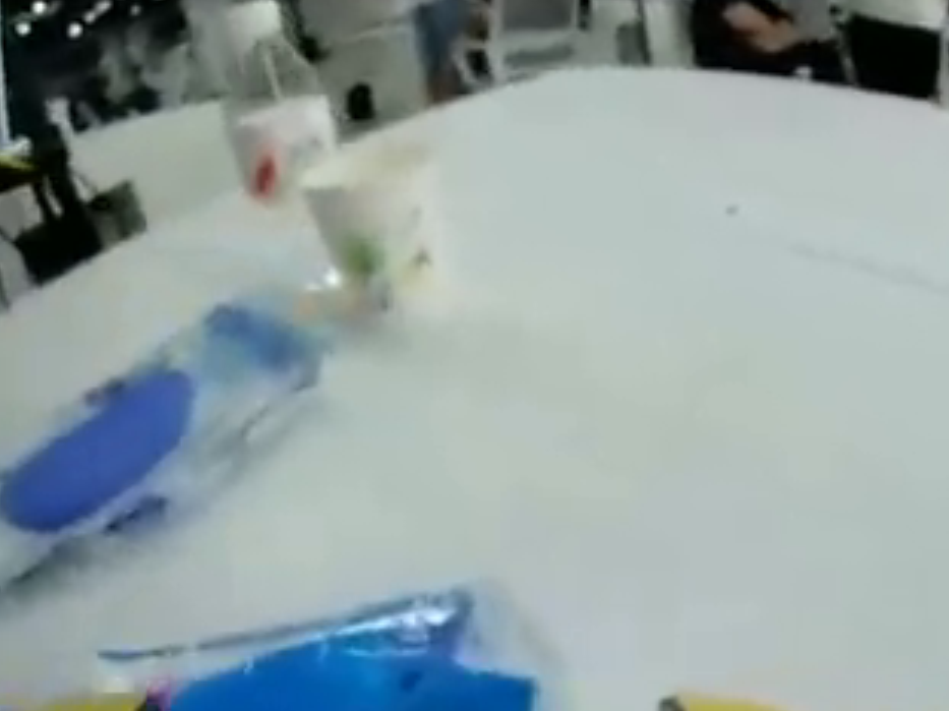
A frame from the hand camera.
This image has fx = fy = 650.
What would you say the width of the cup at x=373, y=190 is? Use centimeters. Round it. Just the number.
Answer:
5
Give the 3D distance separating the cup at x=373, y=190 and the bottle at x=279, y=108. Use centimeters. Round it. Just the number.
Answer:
9
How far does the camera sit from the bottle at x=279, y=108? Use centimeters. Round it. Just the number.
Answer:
31
